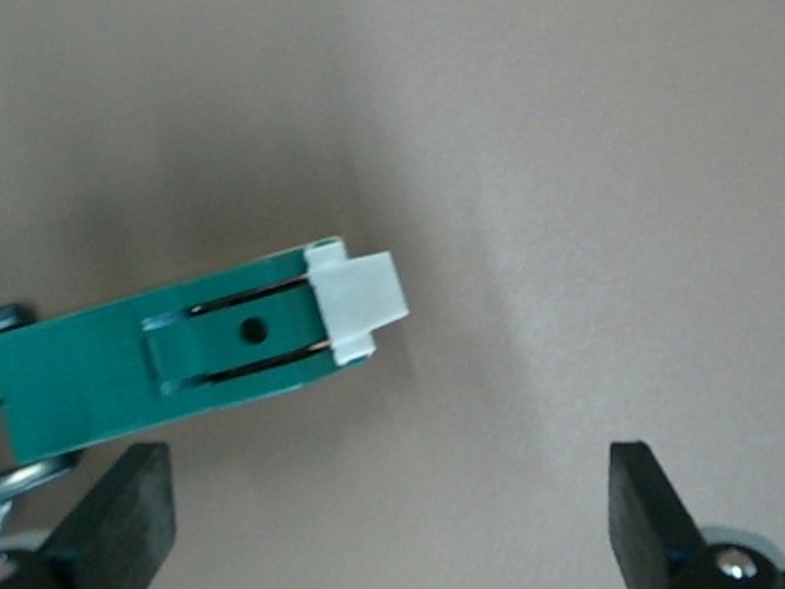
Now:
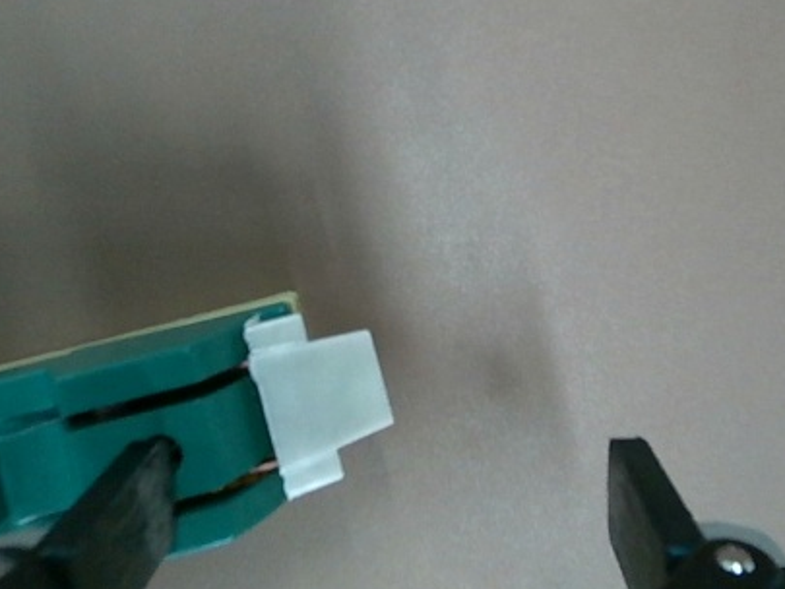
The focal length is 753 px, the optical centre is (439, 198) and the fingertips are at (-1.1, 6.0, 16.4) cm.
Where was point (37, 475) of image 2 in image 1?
[173, 351]
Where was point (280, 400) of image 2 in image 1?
[330, 297]
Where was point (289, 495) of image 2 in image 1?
[338, 362]
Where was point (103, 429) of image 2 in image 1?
[215, 316]
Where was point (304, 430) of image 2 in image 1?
[347, 317]
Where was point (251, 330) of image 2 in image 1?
[308, 252]
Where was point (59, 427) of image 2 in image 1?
[185, 318]
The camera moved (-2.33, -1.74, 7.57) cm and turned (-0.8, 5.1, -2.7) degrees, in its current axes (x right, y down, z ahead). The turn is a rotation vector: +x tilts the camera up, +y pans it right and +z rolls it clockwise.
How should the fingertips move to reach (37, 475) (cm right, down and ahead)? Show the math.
In image 1: (173, 351)
Lens distortion: small
Without the rotation = (173, 351) rotated by (0.8, -5.1, 2.7) degrees = (89, 331)
Shift in y = 331 - 475 = -144 px
Pixels from centre = 331 - 198 = 133 px
Depth = (focal length · move down - pixels from centre · move ahead) / shift = (753 · (-1.74) - 133 · 7.57) / (-144) = (-1310.22 - 1006.81) / (-144) = -2317.03 / (-144) = 16.1 cm
Right of the camera = (x - centre x) · depth / focal length = (37 - 439) · 16.1 / 753 = -8.6 cm
Down from the camera = (y - centre y) · depth / focal length = (475 - 198) · 16.1 / 753 = 5.9 cm
Offset = (right, down, depth) - fingertips = (-8.6, 5.9, 16.1) - (-1.1, 6.0, 16.4) = (-7.5, -0.1, -0.3) cm
If I closed now, would that point be between the fingertips? no
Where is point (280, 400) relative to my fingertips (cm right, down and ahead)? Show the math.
In image 1: (330, 297)
Lens distortion: small
Without the rotation = (330, 297) rotated by (0.8, -5.1, 2.7) degrees = (256, 281)
Shift in y = 281 - 400 = -119 px
Pixels from centre = 281 - 198 = 83 px
Depth = (focal length · move down - pixels from centre · move ahead) / shift = (753 · (-1.74) - 83 · 7.57) / (-119) = (-1310.22 - 628.31) / (-119) = -1938.53 / (-119) = 16.3 cm
Right of the camera = (x - centre x) · depth / focal length = (280 - 439) · 16.3 / 753 = -3.4 cm
Down from the camera = (y - centre y) · depth / focal length = (400 - 198) · 16.3 / 753 = 4.4 cm
Offset = (right, down, depth) - fingertips = (-3.4, 4.4, 16.3) - (-1.1, 6.0, 16.4) = (-2.3, -1.6, -0.1) cm
If I closed now, would that point be between the fingertips? maybe
